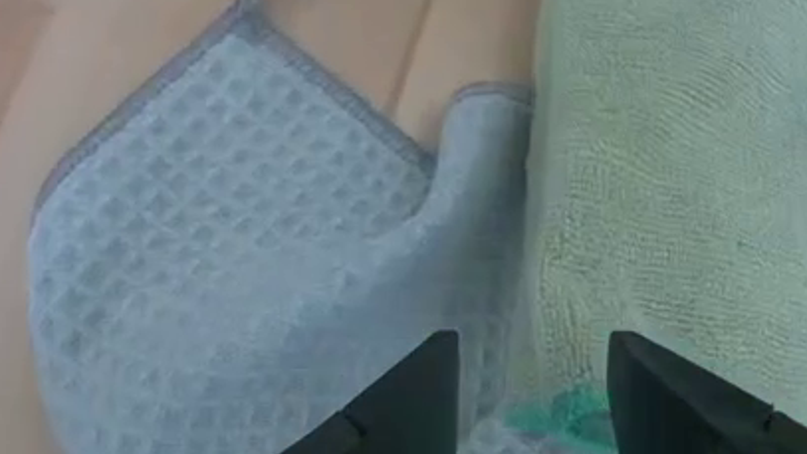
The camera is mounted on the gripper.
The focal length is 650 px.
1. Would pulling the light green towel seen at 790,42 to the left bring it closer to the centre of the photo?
yes
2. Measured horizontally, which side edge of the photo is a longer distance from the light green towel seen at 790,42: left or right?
left
